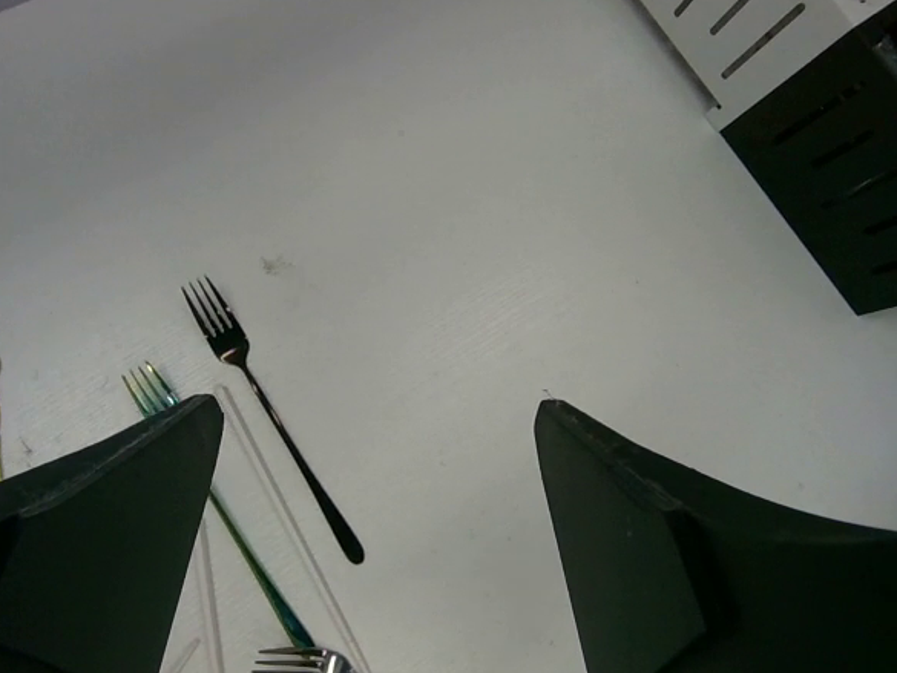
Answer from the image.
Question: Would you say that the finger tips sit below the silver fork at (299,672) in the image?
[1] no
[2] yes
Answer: 1

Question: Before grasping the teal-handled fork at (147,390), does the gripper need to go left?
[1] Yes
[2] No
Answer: 1

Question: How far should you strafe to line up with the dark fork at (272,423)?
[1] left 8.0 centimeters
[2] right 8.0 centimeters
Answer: 1

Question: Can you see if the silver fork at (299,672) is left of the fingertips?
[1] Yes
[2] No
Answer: 1

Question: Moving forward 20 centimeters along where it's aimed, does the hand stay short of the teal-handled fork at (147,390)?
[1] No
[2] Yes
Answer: 1

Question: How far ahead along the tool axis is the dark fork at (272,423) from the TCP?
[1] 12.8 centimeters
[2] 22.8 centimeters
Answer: 1

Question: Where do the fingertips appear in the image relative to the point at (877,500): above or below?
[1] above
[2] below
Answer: 1

